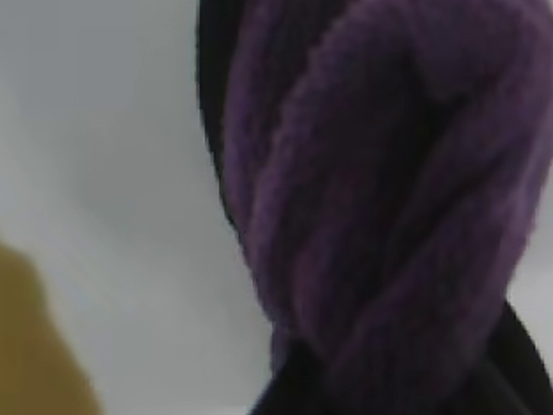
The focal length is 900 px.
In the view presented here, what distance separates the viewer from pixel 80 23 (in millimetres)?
175

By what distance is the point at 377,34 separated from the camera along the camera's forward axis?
0.10m

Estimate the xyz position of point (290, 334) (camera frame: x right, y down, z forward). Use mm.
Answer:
(2, 15, 111)

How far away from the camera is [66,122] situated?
0.18m

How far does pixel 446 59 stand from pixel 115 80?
9.4 centimetres

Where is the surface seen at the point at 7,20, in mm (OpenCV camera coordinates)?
(-51, -36, 180)

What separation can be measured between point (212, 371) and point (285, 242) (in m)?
0.09

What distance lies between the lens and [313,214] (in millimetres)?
104

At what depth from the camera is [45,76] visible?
0.595 ft

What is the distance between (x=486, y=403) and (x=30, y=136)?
120mm

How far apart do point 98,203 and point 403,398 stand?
10.2 centimetres

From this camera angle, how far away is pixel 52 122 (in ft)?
0.60

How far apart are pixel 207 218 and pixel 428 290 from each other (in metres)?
0.09

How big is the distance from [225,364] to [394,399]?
0.311 ft

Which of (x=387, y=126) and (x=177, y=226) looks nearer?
(x=387, y=126)

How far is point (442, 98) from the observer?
9.8cm

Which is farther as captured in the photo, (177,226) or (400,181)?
(177,226)

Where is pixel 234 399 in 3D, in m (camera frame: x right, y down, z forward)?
(-0.009, 0.041, 0.196)

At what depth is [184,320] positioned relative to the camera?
0.19m

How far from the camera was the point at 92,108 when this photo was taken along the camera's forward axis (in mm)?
180
